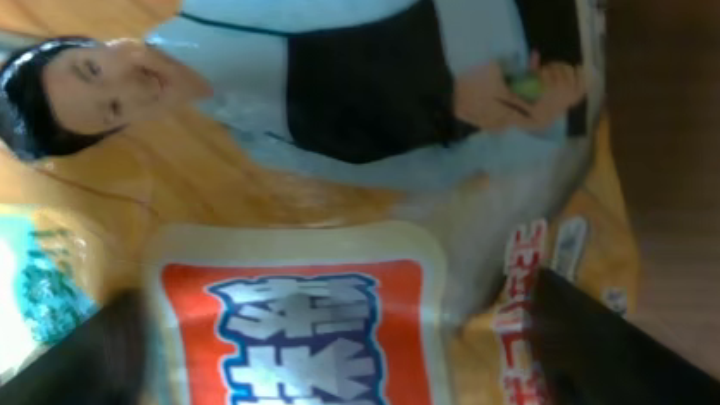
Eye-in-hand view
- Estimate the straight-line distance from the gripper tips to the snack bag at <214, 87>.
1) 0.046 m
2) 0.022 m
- 1
